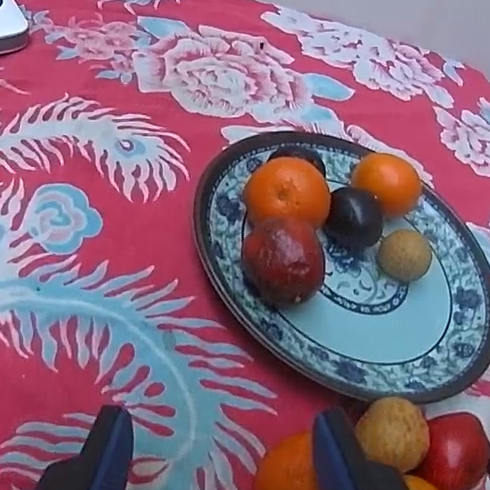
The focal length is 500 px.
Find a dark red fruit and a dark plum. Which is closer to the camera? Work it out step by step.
Dark red fruit: pixel (282, 259), depth ≈ 16.9 cm
Dark plum: pixel (354, 218), depth ≈ 20.5 cm
Comparison: 16.9 < 20.5
Closer: dark red fruit
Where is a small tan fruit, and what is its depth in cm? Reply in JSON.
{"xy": [404, 255], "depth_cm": 20.2}
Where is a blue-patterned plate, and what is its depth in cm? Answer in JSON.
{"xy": [435, 339], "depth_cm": 20.1}
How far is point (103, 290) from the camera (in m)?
0.177
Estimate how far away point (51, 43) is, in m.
0.261
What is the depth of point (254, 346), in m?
0.180
